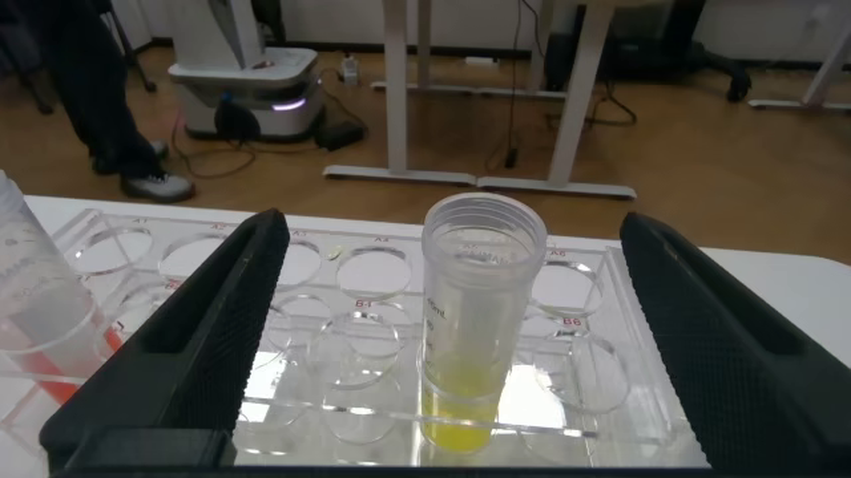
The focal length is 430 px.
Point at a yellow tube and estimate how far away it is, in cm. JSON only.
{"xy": [479, 332], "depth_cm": 11.0}
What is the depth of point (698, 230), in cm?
147.1
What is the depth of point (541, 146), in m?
1.914
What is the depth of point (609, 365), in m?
0.146
